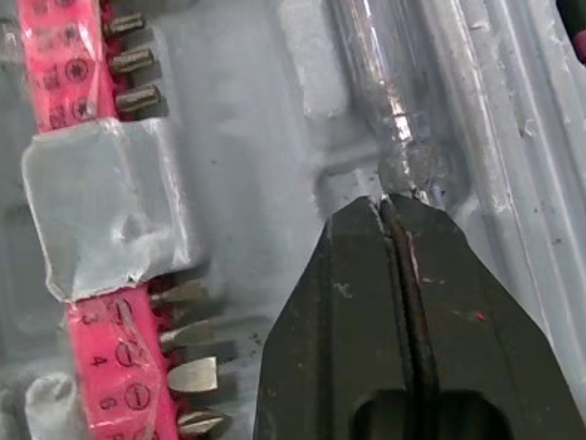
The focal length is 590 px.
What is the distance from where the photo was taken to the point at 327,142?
11.1cm

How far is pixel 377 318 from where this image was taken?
6.7 centimetres

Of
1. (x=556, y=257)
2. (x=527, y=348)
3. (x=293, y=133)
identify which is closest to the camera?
(x=527, y=348)

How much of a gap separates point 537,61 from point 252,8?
2.23 inches

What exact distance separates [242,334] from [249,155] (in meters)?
0.04

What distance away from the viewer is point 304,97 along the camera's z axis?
4.34 inches

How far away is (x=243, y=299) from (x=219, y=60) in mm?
48

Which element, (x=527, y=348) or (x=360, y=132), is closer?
(x=527, y=348)

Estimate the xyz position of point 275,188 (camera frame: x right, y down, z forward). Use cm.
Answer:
(-0.4, -0.6, 11.4)

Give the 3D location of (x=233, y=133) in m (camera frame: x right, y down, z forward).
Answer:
(-0.012, -0.017, 0.116)

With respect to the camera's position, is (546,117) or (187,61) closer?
(546,117)

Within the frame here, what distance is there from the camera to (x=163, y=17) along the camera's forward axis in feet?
0.39

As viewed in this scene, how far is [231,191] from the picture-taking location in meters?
0.12

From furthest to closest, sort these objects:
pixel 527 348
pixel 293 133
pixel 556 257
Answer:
pixel 293 133 > pixel 556 257 > pixel 527 348

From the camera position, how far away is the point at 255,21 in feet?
0.38

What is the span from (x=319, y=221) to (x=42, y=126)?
5.7cm

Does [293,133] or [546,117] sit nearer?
[546,117]

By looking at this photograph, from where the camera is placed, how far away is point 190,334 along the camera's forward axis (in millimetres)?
112

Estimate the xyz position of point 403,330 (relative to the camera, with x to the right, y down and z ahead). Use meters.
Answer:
(0.013, 0.012, 0.067)

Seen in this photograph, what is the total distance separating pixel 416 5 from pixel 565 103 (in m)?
0.03

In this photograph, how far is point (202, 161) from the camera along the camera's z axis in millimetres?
117

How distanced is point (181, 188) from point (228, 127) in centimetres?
1.6

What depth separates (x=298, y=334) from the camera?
0.07 m
